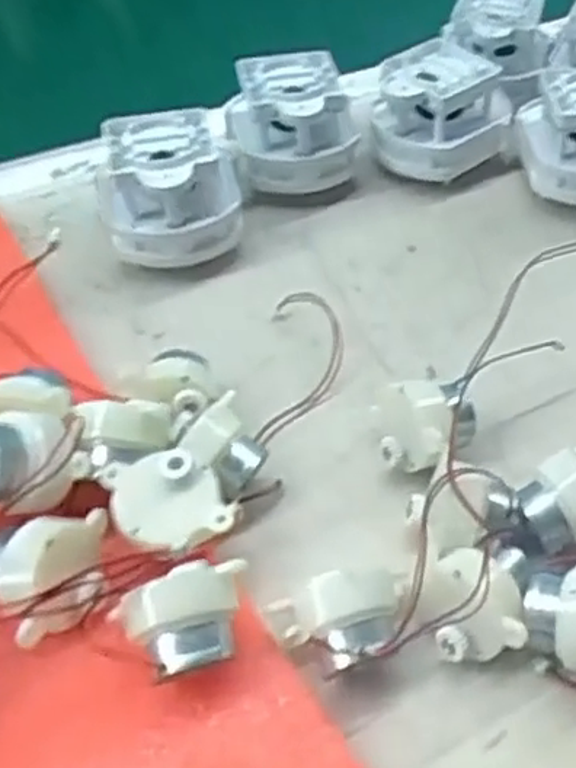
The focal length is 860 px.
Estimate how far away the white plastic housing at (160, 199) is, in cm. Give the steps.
Opposite edges: (169, 110), (169, 269)
Actual span ~ 6.8 cm
Apparent span = 269 - 110 = 159 px
Depth = focal length * actual span / apparent span = 860 * 6.8 / 159 = 36.8 cm
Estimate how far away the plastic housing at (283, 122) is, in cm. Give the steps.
Opposite edges: (291, 52), (291, 195)
Actual span ~ 6.7 cm
Apparent span = 195 - 52 = 143 px
Depth = focal length * actual span / apparent span = 860 * 6.7 / 143 = 40.3 cm
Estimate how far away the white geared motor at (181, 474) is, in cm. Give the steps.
Opposite edges: (119, 533), (257, 447)
Actual span ~ 5.1 cm
Apparent span = sqrt((257 - 119)**2 + (533 - 447)**2) = 163 px
Depth = focal length * actual span / apparent span = 860 * 5.1 / 163 = 26.9 cm
